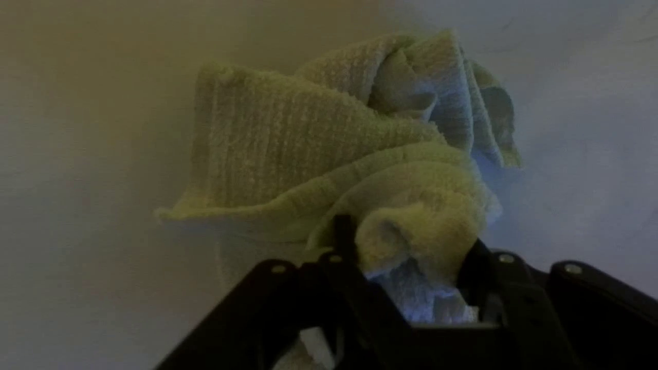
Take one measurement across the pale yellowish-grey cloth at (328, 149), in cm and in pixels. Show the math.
Real size ≈ 12.9 cm
Endpoints: (196, 115), (489, 191)
Size in pixels = √((489 − 196)² + (191 − 115)²) = 303 px
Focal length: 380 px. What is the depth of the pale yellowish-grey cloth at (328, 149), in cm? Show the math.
Depth = focal length × real size ÷ size in pixels = 380 × 12.9 ÷ 303 = 16.2 cm
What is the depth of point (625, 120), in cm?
18.9
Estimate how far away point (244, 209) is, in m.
0.167
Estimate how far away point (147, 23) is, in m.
0.182
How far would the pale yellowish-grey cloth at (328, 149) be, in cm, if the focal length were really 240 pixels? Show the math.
Depth = focal length × real size ÷ size in pixels = 240 × 12.9 ÷ 303 = 10.2 cm
